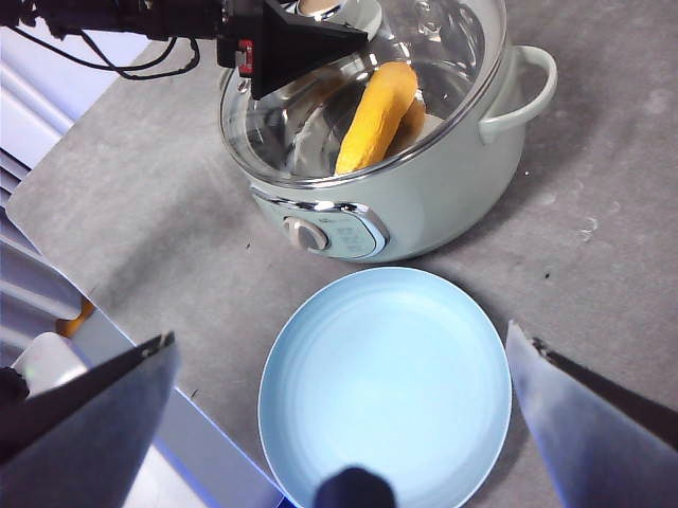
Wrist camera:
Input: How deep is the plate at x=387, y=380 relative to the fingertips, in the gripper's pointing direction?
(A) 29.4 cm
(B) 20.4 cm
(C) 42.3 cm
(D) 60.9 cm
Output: B
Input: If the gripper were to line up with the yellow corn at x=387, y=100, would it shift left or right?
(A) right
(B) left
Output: A
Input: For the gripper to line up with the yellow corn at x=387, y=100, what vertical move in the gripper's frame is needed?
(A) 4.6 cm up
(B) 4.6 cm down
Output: A
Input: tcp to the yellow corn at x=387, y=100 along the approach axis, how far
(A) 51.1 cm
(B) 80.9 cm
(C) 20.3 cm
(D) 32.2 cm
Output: D
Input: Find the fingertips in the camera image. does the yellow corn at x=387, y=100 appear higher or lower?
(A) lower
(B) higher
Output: B
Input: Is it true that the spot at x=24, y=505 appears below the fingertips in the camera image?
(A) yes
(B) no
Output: A
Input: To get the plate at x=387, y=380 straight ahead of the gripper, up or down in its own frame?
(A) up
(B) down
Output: B
